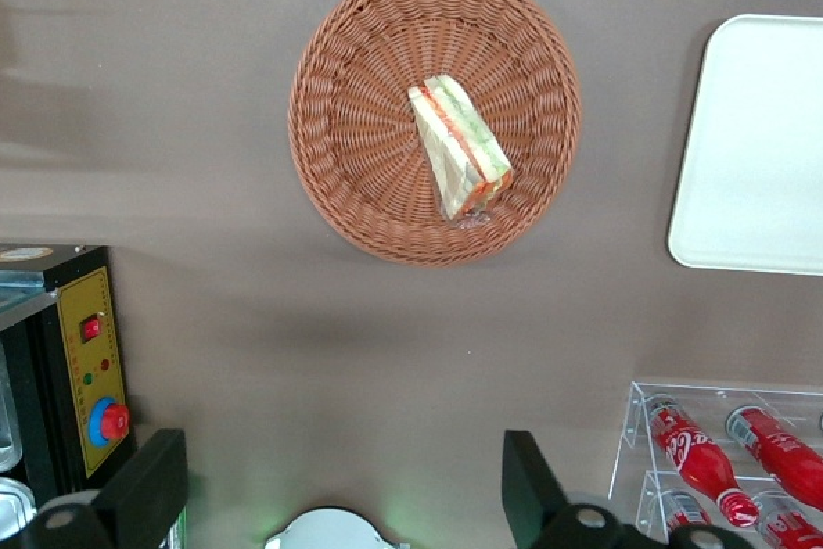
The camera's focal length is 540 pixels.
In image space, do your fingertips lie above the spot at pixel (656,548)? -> Yes.
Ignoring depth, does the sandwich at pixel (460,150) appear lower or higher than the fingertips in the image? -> Higher.
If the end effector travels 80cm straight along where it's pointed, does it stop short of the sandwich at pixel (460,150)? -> No.
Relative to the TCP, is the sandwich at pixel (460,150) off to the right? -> Yes.
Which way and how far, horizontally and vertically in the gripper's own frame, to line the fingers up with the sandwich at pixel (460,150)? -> Right 8.0cm / up 10.2cm.
